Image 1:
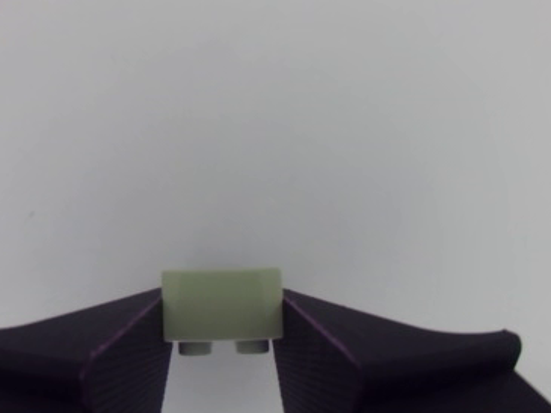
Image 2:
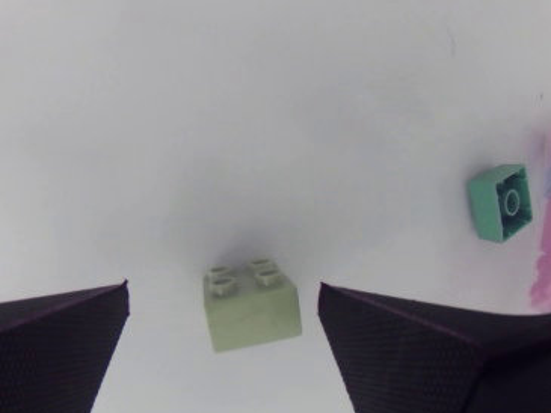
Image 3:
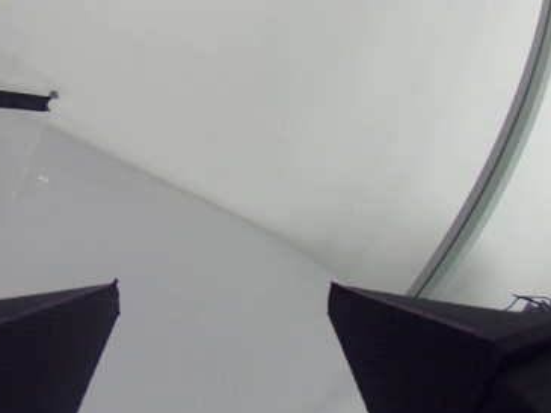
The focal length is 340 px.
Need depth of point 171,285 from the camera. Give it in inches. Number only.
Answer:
16.7
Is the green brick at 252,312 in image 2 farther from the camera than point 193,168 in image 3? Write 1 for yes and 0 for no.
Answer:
0
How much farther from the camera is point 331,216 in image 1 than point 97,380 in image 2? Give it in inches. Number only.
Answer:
2.4
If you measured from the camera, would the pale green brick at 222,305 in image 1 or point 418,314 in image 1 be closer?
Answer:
pale green brick at 222,305 in image 1
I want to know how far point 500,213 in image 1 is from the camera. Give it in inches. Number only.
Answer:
6.1
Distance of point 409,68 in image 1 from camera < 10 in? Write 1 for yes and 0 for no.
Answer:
1
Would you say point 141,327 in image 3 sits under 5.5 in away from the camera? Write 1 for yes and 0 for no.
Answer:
0
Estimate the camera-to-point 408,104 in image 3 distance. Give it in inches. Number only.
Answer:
31.5
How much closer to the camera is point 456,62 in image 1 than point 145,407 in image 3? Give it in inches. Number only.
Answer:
2.3
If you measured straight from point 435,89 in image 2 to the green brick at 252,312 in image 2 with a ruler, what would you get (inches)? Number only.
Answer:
5.4
